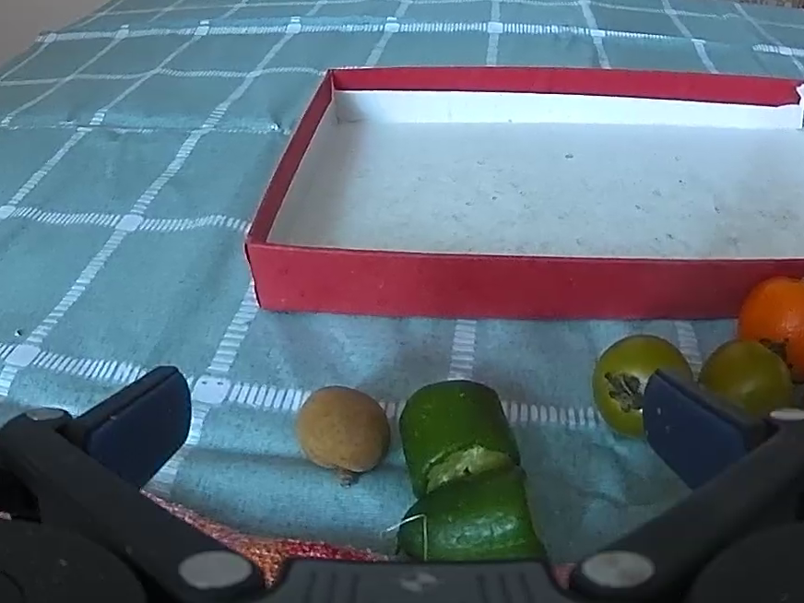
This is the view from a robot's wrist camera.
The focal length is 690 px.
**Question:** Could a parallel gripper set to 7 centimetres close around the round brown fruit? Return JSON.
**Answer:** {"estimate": true}

